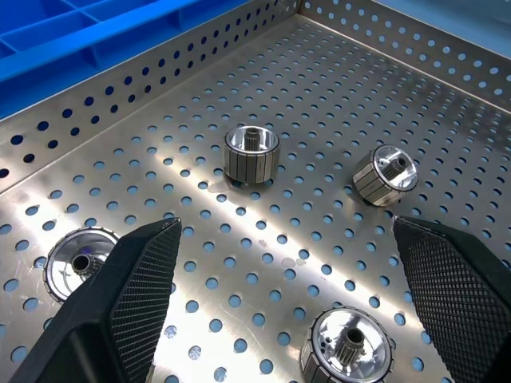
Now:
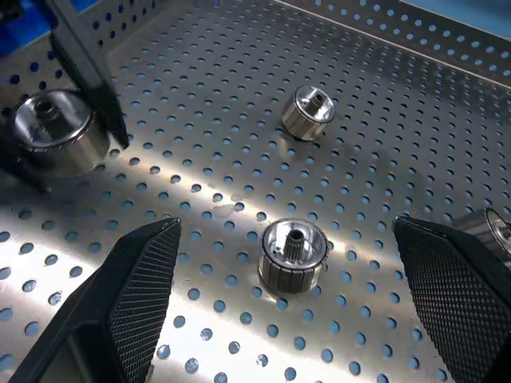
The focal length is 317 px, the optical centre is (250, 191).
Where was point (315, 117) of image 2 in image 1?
[393, 182]
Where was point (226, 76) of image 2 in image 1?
[297, 119]
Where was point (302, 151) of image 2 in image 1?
[371, 217]
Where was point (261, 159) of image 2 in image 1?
[323, 221]
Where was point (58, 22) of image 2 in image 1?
moved
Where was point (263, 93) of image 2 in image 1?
[335, 144]
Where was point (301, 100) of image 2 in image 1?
[379, 160]
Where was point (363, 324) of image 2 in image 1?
out of view
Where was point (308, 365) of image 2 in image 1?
out of view
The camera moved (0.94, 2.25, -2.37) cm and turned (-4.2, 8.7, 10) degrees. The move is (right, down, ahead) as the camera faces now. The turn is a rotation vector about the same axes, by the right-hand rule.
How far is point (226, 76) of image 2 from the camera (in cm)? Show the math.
In image 1: (297, 119)
Lens distortion: small
Corrected for the turn = (297, 119) rotated by (4.2, -8.7, -10) degrees = (234, 92)
Disparity in y = 92 − 76 = 16 px
Pixels from centre = 92 − 191 = -99 px
Depth = (focal length × move down − pixels from centre × move ahead) / disparity = (317 × 2.25 − (-99) × (-2.37)) / 16 = (713.25 − 234.63) / 16 = 478.62 / 16 = 29.9 cm
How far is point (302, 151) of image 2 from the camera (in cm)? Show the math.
In image 1: (371, 217)
Lens distortion: small
Corrected for the turn = (371, 217) rotated by (4.2, -8.7, -10) degrees = (319, 177)
Disparity in y = 177 − 151 = 26 px
Pixels from centre = 177 − 191 = -14 px
Depth = (focal length × move down − pixels from centre × move ahead) / disparity = (317 × 2.25 − (-14) × (-2.37)) / 26 = (713.25 − 33.18) / 26 = 680.07 / 26 = 26.2 cm
